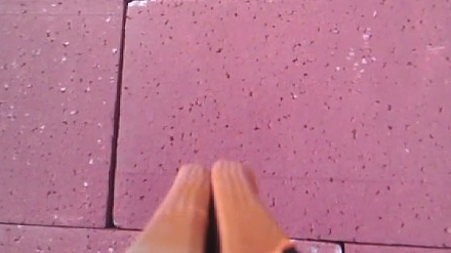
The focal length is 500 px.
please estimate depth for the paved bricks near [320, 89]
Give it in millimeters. Approximately 248 mm.
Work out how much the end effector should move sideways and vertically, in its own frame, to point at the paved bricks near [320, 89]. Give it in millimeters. Right by 53 mm and down by 25 mm.
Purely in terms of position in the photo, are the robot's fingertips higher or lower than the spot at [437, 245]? Higher.
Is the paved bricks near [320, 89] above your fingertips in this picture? Yes.
